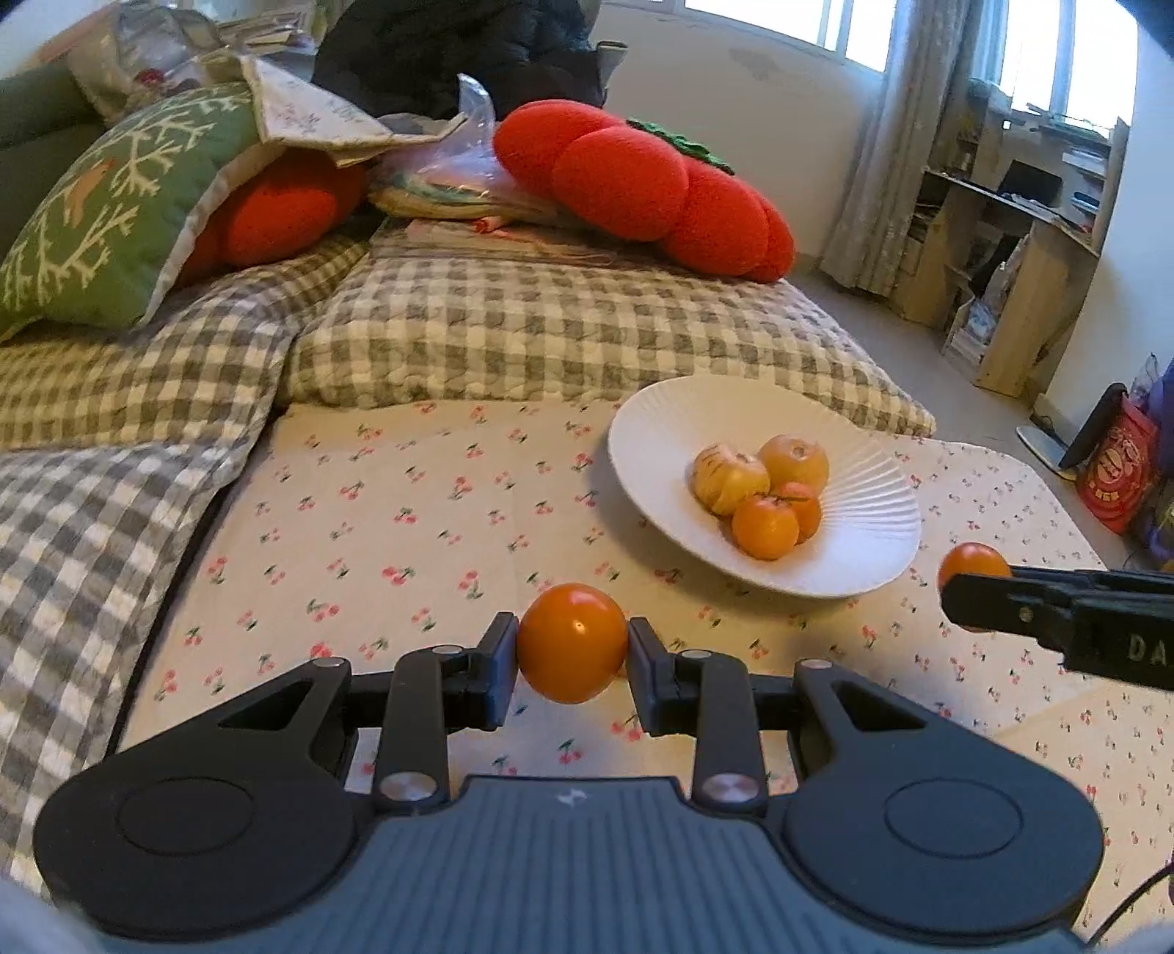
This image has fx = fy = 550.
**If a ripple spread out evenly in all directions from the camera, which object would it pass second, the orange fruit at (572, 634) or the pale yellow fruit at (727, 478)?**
the pale yellow fruit

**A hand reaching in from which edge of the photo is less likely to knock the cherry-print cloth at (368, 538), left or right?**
right

